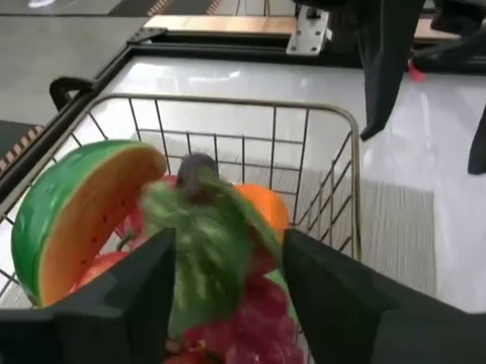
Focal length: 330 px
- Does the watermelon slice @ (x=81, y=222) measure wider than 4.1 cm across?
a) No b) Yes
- b)
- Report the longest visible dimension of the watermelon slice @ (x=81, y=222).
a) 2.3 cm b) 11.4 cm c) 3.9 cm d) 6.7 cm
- b)
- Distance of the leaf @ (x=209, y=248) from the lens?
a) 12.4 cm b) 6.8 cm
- a)
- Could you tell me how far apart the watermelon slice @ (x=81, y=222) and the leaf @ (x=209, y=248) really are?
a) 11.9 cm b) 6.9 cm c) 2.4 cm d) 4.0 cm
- a)
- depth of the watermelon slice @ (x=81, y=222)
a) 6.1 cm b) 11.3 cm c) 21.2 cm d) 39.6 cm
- c)
